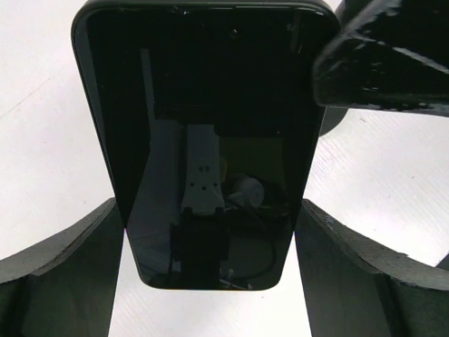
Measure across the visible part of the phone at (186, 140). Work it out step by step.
Physical size ~ 6.9 cm
Edges: (99, 139), (315, 142)
Size in pixels = sqrt((315 - 99)**2 + (142 - 139)**2) = 216 px
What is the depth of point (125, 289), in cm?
37.4
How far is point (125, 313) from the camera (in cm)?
37.1
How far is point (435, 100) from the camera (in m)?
0.078
